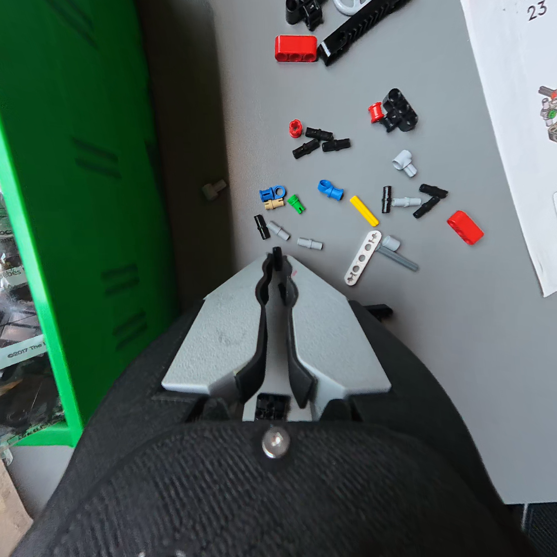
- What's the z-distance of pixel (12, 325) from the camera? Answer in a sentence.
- Pixel (12, 325) is at a depth of 9.9 cm.
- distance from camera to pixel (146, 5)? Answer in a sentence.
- Pixel (146, 5) has a depth from the camera of 13.0 cm.
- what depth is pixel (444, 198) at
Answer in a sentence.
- The camera's distance to pixel (444, 198) comes out to 14.8 cm.
